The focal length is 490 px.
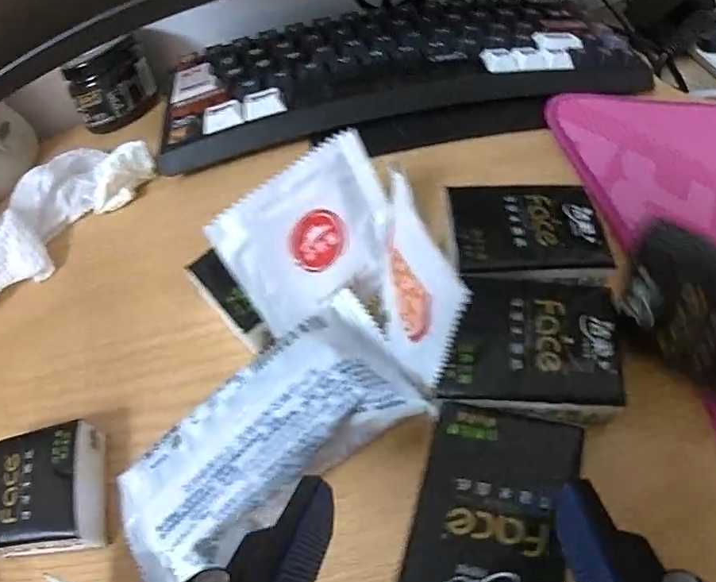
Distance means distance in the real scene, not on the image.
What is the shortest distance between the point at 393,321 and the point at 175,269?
0.120m

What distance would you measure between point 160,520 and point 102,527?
3.7 centimetres

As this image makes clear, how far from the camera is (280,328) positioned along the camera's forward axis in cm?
17.0

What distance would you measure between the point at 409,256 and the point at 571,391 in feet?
0.221

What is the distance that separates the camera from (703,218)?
196 millimetres

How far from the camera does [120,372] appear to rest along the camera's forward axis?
0.193 m

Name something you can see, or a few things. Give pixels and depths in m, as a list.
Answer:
- dark jar [109,88]: 0.298 m
- dark pack [710,312]: 0.121 m

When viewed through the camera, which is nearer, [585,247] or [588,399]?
[588,399]

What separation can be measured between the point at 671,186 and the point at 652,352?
0.383 ft

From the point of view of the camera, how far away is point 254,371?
153mm

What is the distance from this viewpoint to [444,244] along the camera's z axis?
0.207 meters

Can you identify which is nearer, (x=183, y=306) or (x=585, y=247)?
(x=585, y=247)

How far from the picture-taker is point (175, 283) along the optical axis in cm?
21.7

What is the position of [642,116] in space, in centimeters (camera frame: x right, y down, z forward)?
(16.6, -11.3, 24.8)

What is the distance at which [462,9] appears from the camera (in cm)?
29.6

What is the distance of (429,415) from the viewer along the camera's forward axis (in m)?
0.159

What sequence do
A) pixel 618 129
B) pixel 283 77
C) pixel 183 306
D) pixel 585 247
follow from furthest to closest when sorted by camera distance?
pixel 283 77 > pixel 618 129 > pixel 183 306 > pixel 585 247

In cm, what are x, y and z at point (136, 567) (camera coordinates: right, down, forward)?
(-8.5, 9.4, 14.3)
